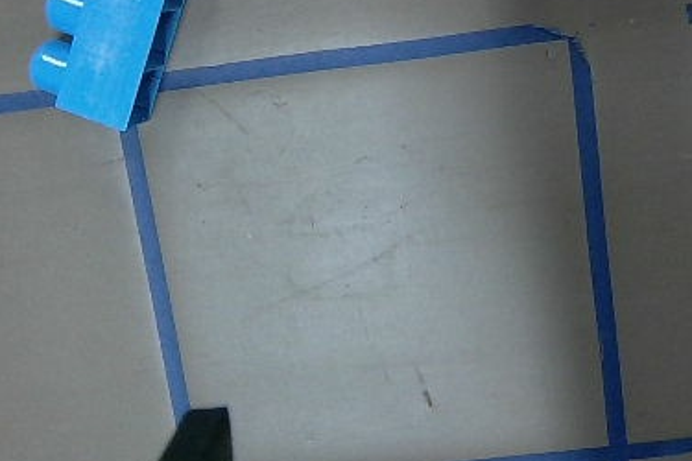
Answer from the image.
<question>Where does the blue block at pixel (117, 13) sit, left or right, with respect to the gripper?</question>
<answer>left</answer>
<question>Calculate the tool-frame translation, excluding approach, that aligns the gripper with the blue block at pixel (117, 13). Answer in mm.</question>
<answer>164 mm left, 74 mm up</answer>
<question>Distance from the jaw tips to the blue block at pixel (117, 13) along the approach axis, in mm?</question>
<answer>approximately 257 mm</answer>
